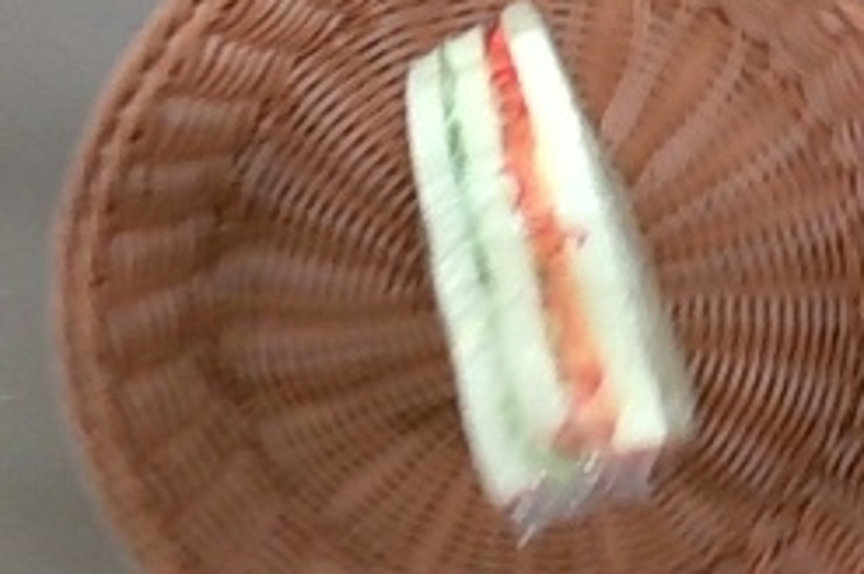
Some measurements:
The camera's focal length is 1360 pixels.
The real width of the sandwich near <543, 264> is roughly 6 centimetres.
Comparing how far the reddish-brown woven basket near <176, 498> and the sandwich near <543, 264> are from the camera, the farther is the reddish-brown woven basket.
